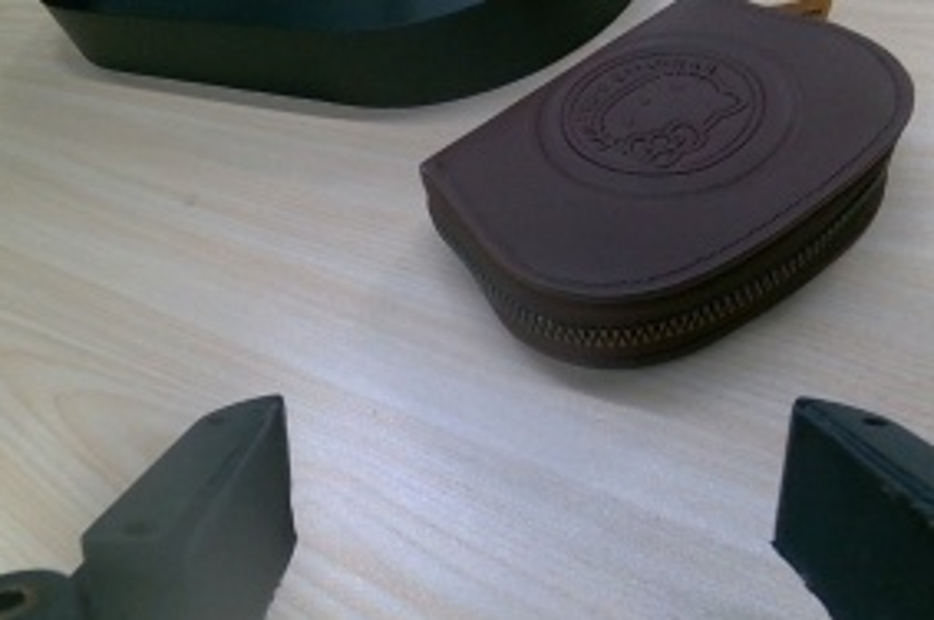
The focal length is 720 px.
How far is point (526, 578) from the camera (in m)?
0.148
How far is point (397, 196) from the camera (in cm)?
22.3
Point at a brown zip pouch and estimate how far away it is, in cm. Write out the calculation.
Pixel: (645, 206)
Opposite edges: (489, 303), (884, 51)
Apparent size = sqrt((884 - 489)^2 + (303 - 51)^2) = 469 px
True size: about 10.8 cm
Depth = focal length * true size / apparent size = 720 * 10.8 / 469 = 16.6 cm
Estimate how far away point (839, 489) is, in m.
0.085
